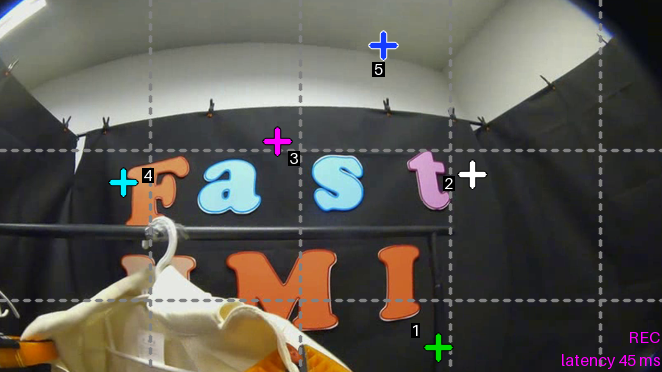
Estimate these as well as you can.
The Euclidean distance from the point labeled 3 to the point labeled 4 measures 27 inches.
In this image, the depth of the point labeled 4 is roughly 34 inches.
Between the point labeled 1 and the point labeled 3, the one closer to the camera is the point labeled 1.
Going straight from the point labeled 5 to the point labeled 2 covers 80 inches.
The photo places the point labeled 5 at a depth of 94 inches.
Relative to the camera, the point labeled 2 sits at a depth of 45 inches.
